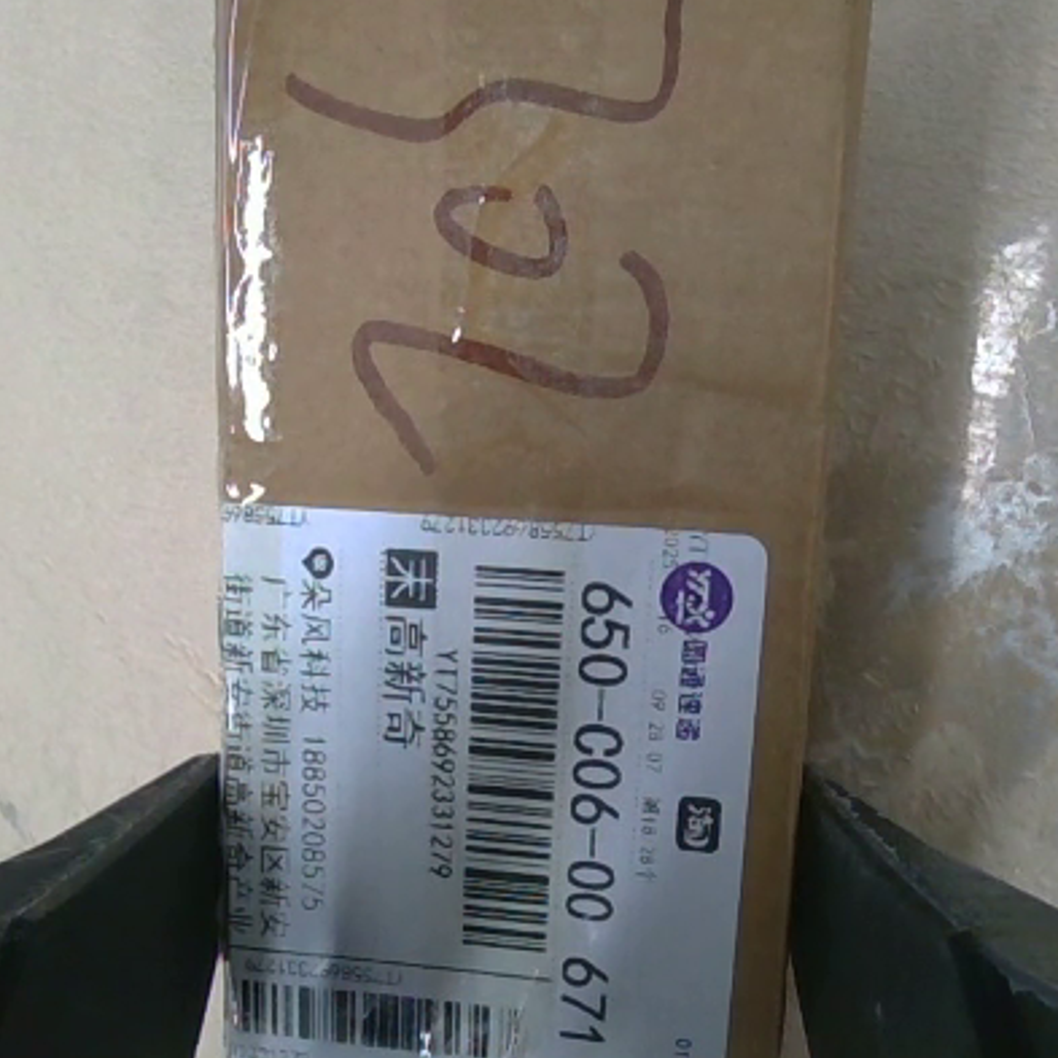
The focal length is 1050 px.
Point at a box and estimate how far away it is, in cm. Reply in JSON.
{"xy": [534, 192], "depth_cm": 11.6}
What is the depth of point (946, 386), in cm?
17.0
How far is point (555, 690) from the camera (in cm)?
12.2
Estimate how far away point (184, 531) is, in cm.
25.2
